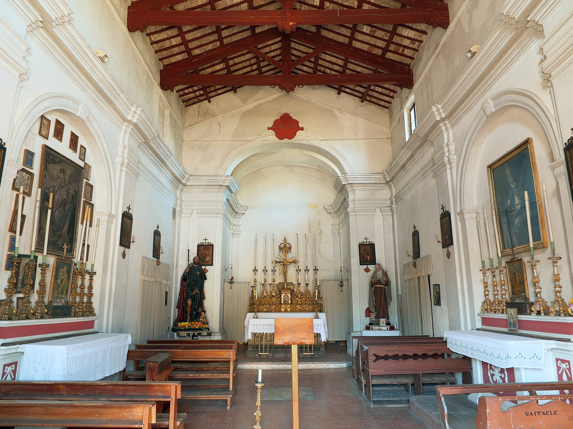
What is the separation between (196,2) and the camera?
9053mm

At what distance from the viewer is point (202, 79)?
10490 millimetres

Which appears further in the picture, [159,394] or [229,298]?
[229,298]

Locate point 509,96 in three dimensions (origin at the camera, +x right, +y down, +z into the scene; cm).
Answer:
(322, -171, 600)

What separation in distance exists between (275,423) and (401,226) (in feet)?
23.9

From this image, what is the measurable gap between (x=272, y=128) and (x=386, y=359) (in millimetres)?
8147

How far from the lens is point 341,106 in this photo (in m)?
13.1

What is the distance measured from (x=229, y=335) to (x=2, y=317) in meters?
10.00

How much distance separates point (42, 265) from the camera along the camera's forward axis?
17.0ft

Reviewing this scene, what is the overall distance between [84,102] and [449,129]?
6.60 metres

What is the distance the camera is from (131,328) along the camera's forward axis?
27.5 ft

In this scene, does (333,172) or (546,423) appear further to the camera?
(333,172)

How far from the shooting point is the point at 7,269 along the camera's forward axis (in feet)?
15.9

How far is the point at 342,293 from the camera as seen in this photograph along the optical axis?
574 inches

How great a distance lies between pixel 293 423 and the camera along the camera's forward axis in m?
3.92

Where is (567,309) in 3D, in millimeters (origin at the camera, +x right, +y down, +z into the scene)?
(3198, 1080, 4722)

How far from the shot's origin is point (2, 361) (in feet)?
14.4

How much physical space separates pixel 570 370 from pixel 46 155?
6981 millimetres

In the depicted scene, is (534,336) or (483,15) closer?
(534,336)

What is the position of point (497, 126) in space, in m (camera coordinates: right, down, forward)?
(3.43, -1.43, 6.73)

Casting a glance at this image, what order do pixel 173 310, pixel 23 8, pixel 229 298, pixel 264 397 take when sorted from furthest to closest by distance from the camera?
1. pixel 229 298
2. pixel 173 310
3. pixel 264 397
4. pixel 23 8

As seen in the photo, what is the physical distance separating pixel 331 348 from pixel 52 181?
971 centimetres

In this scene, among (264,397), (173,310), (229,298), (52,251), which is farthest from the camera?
(229,298)
